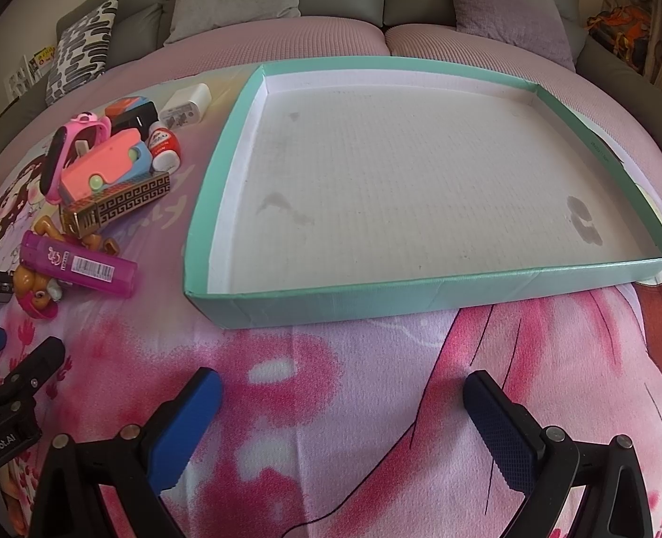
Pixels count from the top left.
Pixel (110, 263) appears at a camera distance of 4.8 in.
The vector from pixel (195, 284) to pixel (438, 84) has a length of 10.8 in.
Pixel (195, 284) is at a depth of 3.9 in.
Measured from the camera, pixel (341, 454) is 3.5 in away.
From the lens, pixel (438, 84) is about 9.0 in away.
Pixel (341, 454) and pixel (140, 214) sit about 7.2 in from each other.
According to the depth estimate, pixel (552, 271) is 3.7 in from the camera.
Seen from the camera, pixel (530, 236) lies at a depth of 5.2 in.
